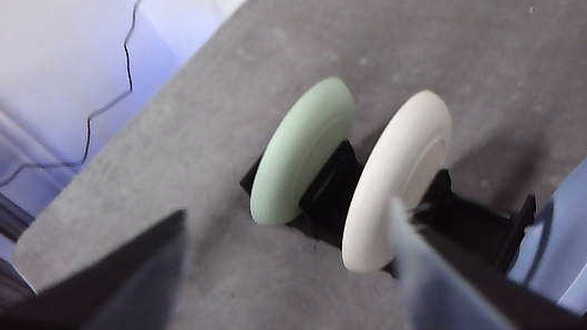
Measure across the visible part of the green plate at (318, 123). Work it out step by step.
Physical size ≈ 18.5 cm
Opposite edges: (255, 219), (344, 84)
Apparent size = √((344 - 255)² + (219 - 84)²) = 162 px
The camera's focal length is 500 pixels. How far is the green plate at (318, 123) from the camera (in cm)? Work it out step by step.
Depth = focal length × physical size / apparent size = 500 × 18.5 / 162 = 57.1 cm
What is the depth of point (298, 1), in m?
1.083
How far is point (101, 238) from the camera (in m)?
0.815
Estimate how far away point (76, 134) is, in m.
1.570
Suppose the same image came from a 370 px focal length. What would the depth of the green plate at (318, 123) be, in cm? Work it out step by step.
Depth = focal length × physical size / apparent size = 370 × 18.5 / 162 = 42.3 cm
